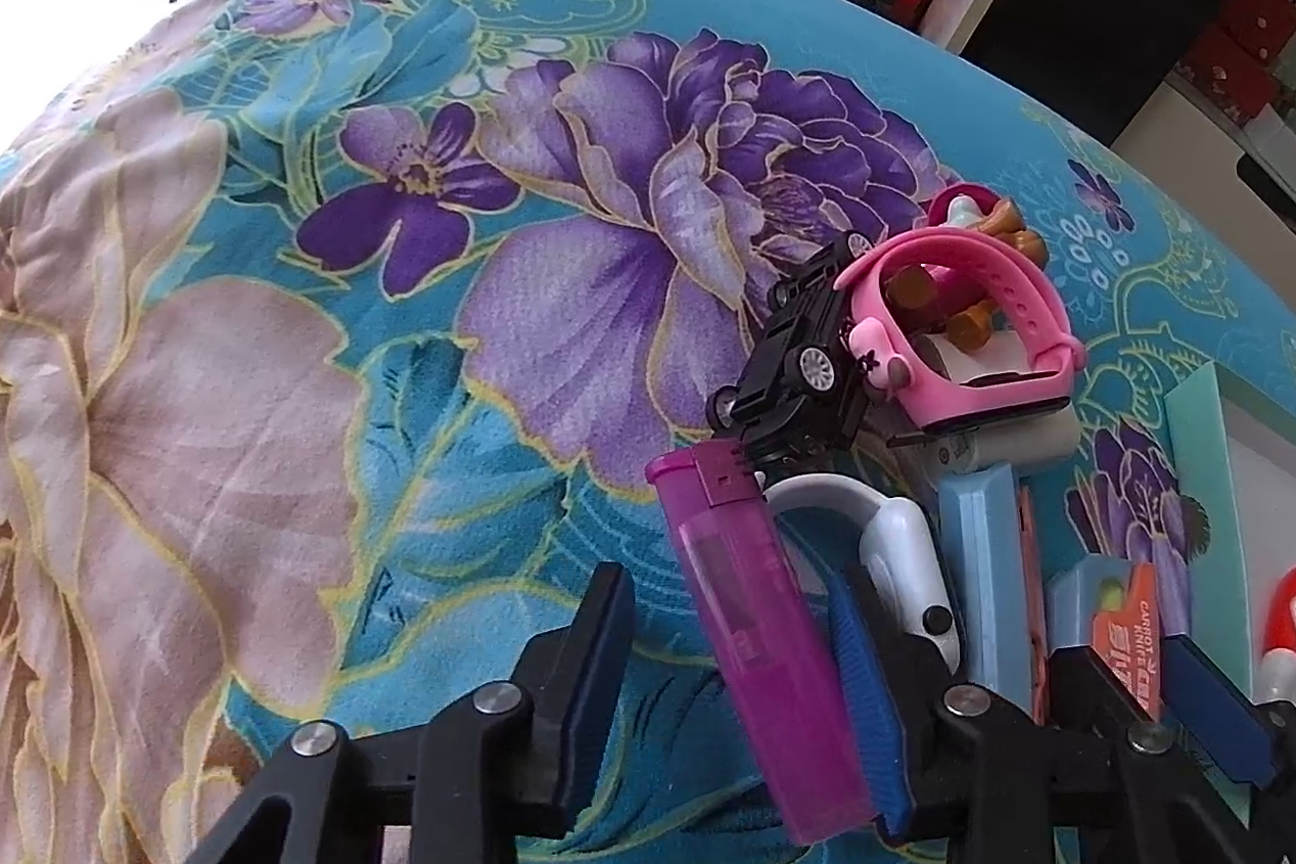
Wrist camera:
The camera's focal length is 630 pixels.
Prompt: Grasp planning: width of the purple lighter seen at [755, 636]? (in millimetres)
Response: 19 mm

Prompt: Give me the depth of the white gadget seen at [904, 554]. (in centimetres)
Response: 12.1 cm

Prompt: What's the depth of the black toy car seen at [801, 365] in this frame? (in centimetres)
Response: 13.1 cm

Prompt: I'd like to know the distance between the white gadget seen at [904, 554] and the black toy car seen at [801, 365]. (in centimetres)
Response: 4.5 cm

